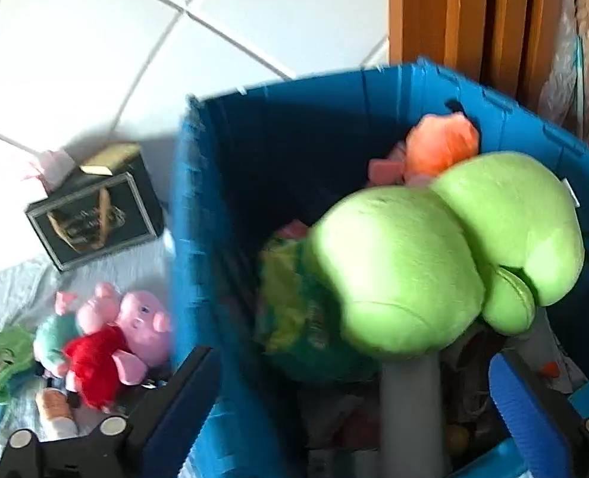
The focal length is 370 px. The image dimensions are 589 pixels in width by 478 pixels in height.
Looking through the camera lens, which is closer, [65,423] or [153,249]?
[65,423]

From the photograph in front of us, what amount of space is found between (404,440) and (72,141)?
82.2 cm

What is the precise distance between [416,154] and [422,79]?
0.619 ft

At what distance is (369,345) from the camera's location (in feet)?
0.75

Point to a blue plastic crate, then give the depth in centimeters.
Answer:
(210, 264), 26.9 centimeters

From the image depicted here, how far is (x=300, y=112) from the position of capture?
22.30 inches

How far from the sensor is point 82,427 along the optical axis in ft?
1.39

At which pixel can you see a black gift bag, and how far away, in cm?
[97, 210], 66.4 cm

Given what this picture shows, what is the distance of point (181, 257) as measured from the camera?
25.8 centimetres

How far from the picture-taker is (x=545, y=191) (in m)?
0.22

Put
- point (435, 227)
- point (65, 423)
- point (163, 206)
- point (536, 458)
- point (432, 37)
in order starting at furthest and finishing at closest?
1. point (163, 206)
2. point (432, 37)
3. point (65, 423)
4. point (435, 227)
5. point (536, 458)

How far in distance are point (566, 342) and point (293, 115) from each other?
0.52 m

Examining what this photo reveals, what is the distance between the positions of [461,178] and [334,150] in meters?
0.39

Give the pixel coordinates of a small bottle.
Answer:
(56, 412)

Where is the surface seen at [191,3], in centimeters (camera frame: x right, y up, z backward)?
(-22.4, 46.5, -60.6)

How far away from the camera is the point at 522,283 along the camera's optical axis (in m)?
0.23

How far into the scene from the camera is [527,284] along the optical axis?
0.23m

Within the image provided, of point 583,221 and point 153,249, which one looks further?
point 153,249

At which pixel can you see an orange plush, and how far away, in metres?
(442, 142), 0.435 metres

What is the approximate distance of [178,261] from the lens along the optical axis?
257mm

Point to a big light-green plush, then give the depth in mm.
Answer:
(431,264), 212 mm

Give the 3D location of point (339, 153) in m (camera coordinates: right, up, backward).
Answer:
(0.075, 0.148, -0.622)
